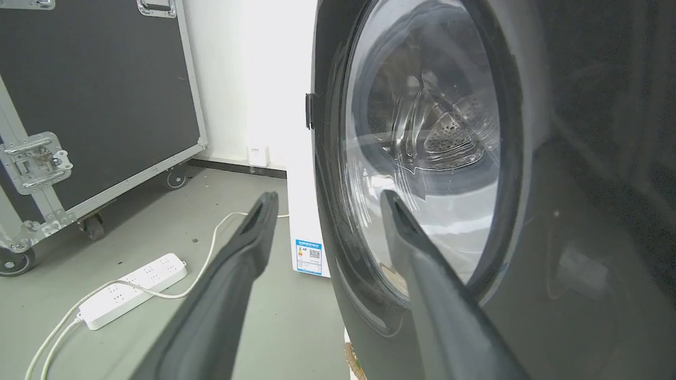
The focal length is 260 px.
<question>Estimate the camera's range to pixel [66, 134].
(A) 0.165 m
(B) 1.314 m
(C) 0.658 m
(D) 0.330 m</question>
<answer>C</answer>
<question>How far is pixel [212, 64] from where the picture was taken?
(A) 0.344 m
(B) 0.729 m
(C) 1.062 m
(D) 0.501 m</question>
<answer>C</answer>
<question>What's the camera depth reading for pixel [284, 230]?
(A) 0.253 m
(B) 1.685 m
(C) 0.476 m
(D) 0.895 m</question>
<answer>D</answer>
<question>Distance of pixel [252, 96] from the lens?
(A) 0.699 m
(B) 1.093 m
(C) 1.708 m</question>
<answer>B</answer>
<question>How much distance separates the camera from pixel [199, 75]?
(A) 1.822 m
(B) 1.097 m</question>
<answer>B</answer>
<question>How far are pixel [212, 64] and pixel [252, 96] from each other?
(A) 0.208 m
(B) 0.456 m
(C) 0.095 m</question>
<answer>A</answer>
<question>How much distance separates the camera from pixel [144, 247]?
(A) 0.563 m
(B) 0.831 m</question>
<answer>B</answer>
